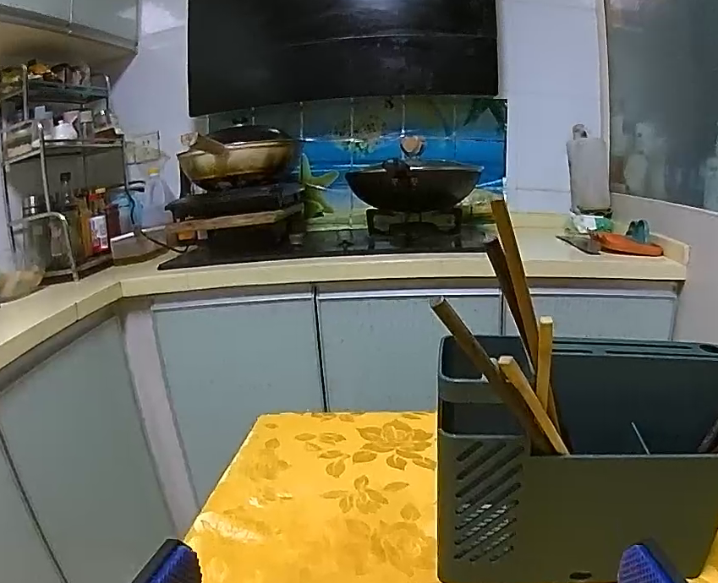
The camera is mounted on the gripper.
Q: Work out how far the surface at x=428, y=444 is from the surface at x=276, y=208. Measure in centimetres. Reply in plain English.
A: Somewhere around 76.2 cm.
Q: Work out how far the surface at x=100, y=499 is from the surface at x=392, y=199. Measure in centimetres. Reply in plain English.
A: Somewhere around 89.9 cm.
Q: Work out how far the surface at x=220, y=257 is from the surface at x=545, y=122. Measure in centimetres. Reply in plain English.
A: Somewhere around 99.6 cm.
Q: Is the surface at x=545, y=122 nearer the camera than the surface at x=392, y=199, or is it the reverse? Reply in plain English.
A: Going with the surface at x=392, y=199.
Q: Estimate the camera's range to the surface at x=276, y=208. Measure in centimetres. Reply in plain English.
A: Around 115.2 cm.
